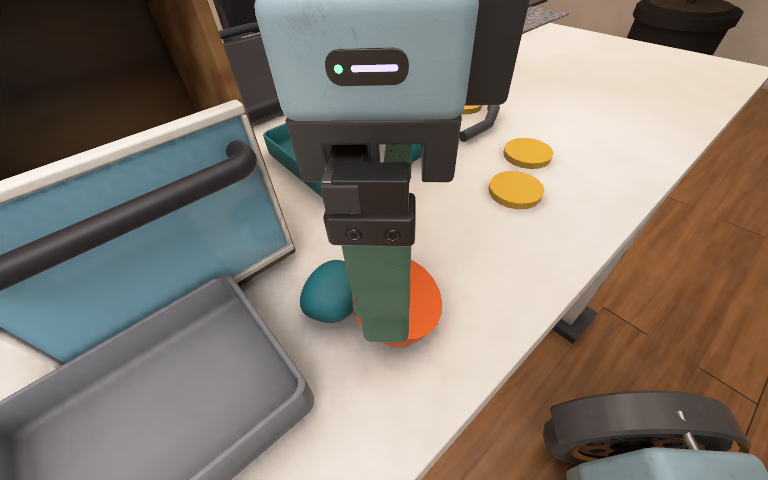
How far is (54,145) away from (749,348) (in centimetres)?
160.9

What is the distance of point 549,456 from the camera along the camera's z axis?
0.856m

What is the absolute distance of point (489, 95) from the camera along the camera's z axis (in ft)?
0.392

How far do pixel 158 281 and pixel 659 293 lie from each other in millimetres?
1458

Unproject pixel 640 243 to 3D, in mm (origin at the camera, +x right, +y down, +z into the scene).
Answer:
(1007, 14, 1323)

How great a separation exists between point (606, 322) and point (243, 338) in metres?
1.203

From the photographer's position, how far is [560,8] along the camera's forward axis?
2766mm

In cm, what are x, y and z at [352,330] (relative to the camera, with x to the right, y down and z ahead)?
(-2.4, 7.0, 26.1)

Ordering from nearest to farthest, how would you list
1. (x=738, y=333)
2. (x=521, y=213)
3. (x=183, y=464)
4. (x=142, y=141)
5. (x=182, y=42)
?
(x=142, y=141) → (x=183, y=464) → (x=182, y=42) → (x=521, y=213) → (x=738, y=333)

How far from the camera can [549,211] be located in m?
0.343

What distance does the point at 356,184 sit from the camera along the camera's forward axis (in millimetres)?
86

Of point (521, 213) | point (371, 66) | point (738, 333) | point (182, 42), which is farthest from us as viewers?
point (738, 333)

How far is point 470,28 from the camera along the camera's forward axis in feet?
0.232

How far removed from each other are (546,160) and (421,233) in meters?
0.184

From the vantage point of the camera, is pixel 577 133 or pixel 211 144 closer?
pixel 211 144

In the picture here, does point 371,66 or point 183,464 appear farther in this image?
point 183,464

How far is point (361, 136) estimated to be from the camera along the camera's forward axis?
9.0 cm

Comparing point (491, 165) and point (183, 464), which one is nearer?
point (183, 464)

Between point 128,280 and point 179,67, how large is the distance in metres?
0.169

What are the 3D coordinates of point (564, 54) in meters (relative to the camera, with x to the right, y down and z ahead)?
(0.338, -0.347, 0.630)

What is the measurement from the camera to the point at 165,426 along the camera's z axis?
0.215 m

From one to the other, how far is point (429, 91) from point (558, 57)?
693 mm

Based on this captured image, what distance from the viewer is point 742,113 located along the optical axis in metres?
1.963
